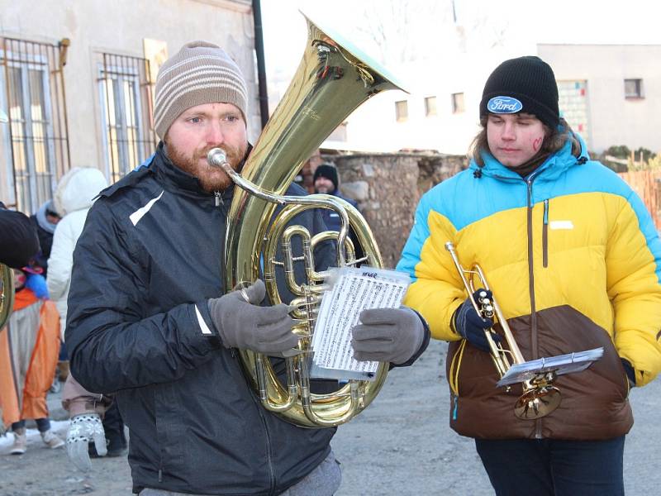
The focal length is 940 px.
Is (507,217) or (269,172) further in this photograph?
(507,217)

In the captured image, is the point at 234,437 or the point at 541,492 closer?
the point at 234,437

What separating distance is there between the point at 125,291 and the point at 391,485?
125 inches

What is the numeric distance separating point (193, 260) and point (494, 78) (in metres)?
1.35

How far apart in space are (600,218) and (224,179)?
1.28 metres

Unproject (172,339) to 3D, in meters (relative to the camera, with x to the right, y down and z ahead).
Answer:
(-0.36, 0.21, 2.15)

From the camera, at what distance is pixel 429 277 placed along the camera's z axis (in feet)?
10.5

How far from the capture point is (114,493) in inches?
200

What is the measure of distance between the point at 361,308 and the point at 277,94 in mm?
40495

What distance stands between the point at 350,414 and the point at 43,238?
5.29m

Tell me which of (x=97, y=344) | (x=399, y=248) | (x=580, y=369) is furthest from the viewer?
(x=399, y=248)

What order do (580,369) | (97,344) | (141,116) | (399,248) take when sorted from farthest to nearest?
(399,248) > (141,116) > (580,369) > (97,344)

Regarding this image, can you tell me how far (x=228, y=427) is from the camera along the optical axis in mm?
2270

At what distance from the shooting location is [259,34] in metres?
12.3

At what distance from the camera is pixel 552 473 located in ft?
9.95

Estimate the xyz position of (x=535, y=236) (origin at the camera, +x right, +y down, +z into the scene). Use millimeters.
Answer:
(650, -35, 2973)

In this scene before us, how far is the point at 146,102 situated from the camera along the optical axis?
1082 centimetres

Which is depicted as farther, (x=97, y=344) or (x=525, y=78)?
(x=525, y=78)

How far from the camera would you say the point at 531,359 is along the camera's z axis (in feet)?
9.60

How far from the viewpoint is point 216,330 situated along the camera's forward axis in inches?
84.8

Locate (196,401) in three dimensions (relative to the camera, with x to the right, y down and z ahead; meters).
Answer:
(-0.32, 0.37, 2.27)

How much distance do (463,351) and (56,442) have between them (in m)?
3.90

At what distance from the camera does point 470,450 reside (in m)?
5.66
